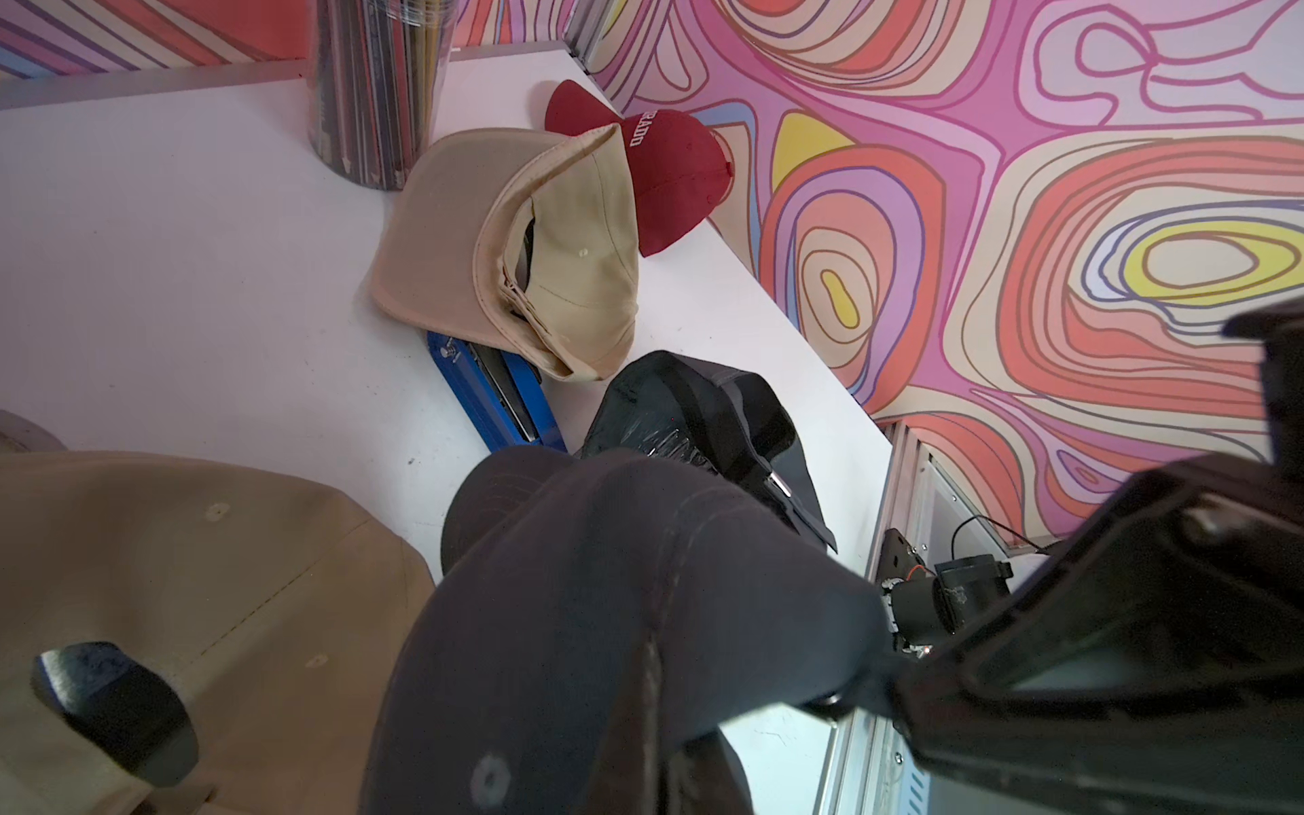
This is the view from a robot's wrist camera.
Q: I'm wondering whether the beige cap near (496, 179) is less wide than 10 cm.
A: No.
